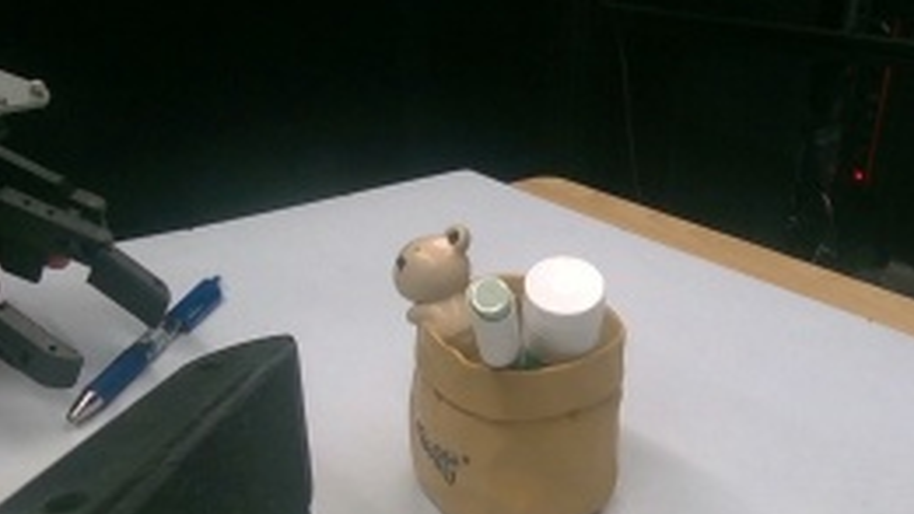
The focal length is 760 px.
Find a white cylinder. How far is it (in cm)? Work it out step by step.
Pixel: (565, 281)
Edge pixels: (563, 257), (563, 361)
Span in the image = 361 - 257 = 104 px
True span ≈ 3.3 cm
Depth = focal length × true span / span in the image = 760 × 3.3 / 104 = 24.1 cm
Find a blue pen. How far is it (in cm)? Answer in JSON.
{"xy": [194, 309], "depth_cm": 42.2}
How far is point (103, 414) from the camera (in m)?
0.338
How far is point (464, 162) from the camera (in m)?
1.512
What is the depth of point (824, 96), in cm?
204.1
